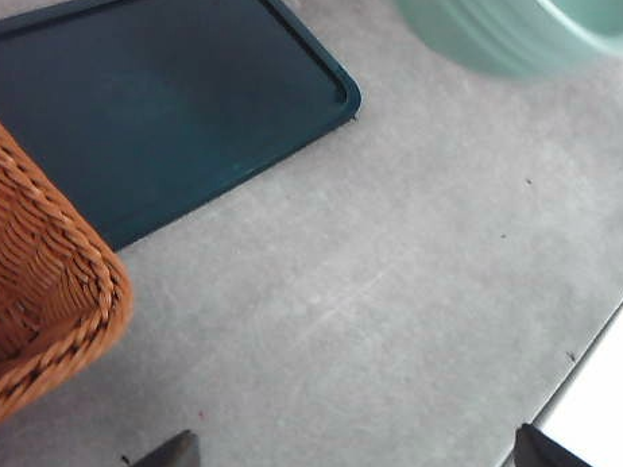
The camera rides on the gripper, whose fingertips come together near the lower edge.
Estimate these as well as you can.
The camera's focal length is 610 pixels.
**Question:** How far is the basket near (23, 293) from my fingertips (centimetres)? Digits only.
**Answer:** 24.7

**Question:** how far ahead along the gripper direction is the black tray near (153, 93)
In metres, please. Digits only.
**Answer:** 0.321

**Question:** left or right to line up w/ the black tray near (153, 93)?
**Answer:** left

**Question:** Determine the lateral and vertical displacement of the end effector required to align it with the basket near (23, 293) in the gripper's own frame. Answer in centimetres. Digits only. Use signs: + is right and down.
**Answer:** [-16.7, 3.3]

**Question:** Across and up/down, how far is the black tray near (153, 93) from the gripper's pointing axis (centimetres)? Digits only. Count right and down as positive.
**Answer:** [-13.7, -5.5]

